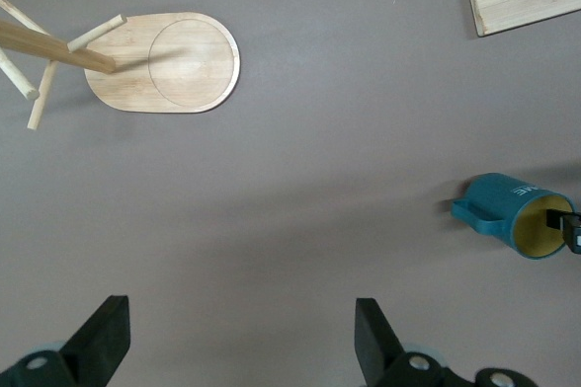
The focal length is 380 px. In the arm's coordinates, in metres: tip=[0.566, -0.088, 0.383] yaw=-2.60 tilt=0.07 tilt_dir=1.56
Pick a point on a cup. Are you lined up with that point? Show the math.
Cup: at (500, 205)
Spot straight below the gripper: (270, 164)
Offset right in the image ≈ 0.273 m
Offset up in the image ≈ -0.038 m
Image right, in the arm's axes = (cos(yaw), sin(yaw)) = (cos(-2.60), sin(-2.60)) = (-0.857, -0.516)
Image up, in the arm's axes = (-sin(yaw), cos(yaw)) = (0.516, -0.857)
Move = offset right × image right + offset up × image up = 0.273 × (-0.857, -0.516) + (-0.038) × (0.516, -0.857) = (-0.254, -0.108) m
New position = tip + move = (0.566, -0.088) + (-0.254, -0.108) = (0.312, -0.196) m
Length of the move = √((-0.254)² + (-0.108)²) = 0.276 m
Lined up (within 0.02 m)? 0.276 ≥ 0.02, so no
